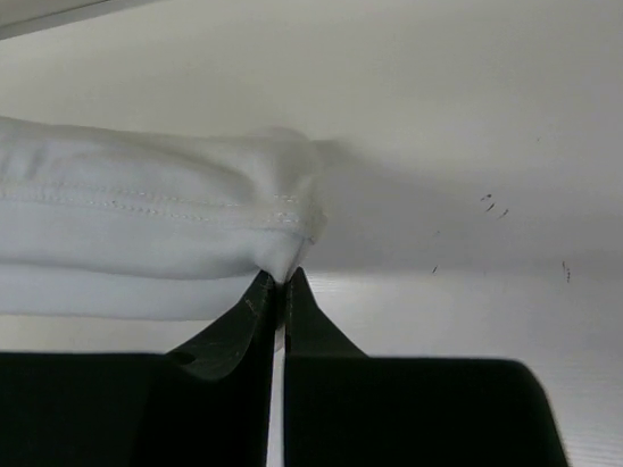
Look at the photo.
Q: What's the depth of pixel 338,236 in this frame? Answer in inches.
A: 18.7 in
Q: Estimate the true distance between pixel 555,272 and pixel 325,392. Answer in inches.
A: 17.8 in
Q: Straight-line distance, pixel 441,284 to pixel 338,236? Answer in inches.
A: 4.5 in
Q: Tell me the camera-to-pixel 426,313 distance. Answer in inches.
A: 17.7 in
